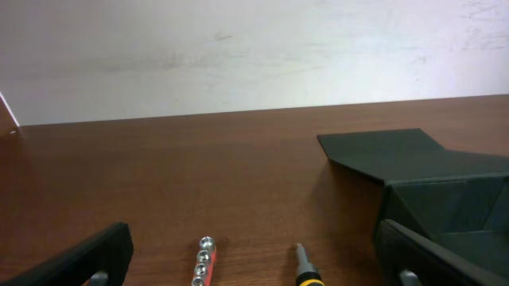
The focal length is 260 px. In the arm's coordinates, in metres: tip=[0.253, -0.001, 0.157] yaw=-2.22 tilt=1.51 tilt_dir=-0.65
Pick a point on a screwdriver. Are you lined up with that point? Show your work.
Screwdriver: pixel (310, 271)
Where the gripper would land if it went straight down: below the image
Error right in the image: about 0.044 m
Error up in the image: about 0.082 m
Image right, in the arm's axes = (cos(yaw), sin(yaw)) = (cos(-2.22), sin(-2.22)) = (-0.605, -0.797)
Image up, in the arm's axes = (-sin(yaw), cos(yaw)) = (0.797, -0.605)
Move = error right * image right + error up * image up = 0.044 * (-0.605, -0.797) + 0.082 * (0.797, -0.605) = (0.039, -0.085) m
Target = tip + move = (0.253, -0.001) + (0.039, -0.085) = (0.292, -0.086) m
Distance to move = sqrt(0.039^2 + (-0.085)^2) = 0.094 m
Lined up (within 0.02 m)? 0.094 >= 0.02, so no
